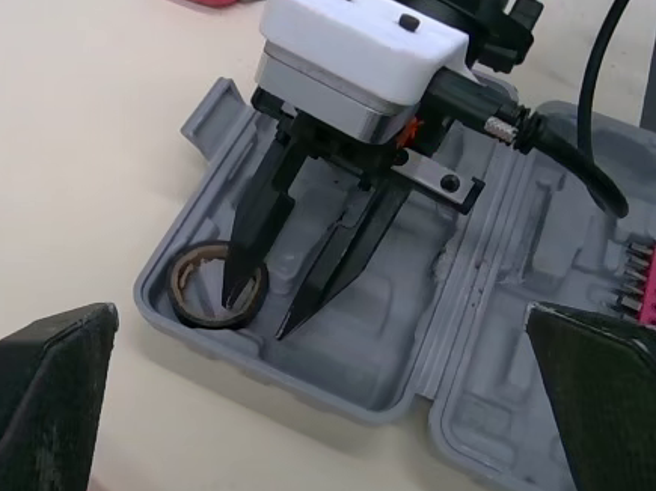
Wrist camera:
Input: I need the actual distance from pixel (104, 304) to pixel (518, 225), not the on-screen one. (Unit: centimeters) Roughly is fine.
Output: About 22 centimeters apart.
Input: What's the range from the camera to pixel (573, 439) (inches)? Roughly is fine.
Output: 4 inches.
